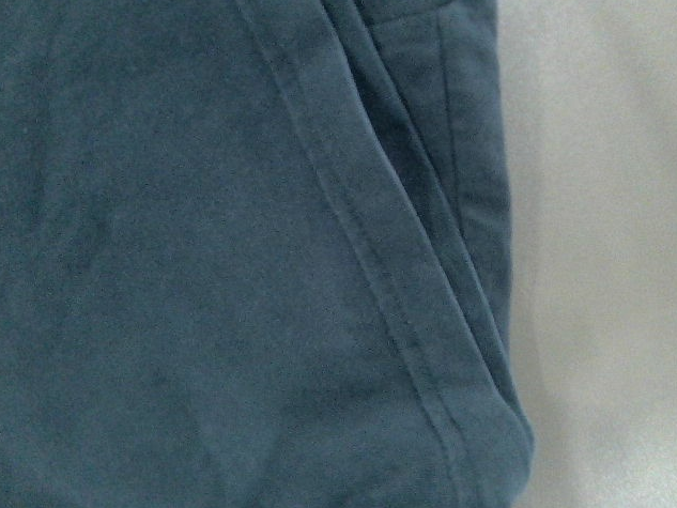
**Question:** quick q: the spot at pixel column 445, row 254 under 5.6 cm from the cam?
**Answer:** No

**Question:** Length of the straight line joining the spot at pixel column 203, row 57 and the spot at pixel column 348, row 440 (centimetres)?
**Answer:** The distance is about 11.8 cm.

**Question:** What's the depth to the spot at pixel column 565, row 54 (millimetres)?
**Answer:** Roughly 138 mm from the viewpoint.

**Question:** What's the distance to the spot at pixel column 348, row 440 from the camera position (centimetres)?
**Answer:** About 14.1 cm.

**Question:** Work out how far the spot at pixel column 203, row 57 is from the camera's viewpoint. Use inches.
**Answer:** Close to 5.6 in.

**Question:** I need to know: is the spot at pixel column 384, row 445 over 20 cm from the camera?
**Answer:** No

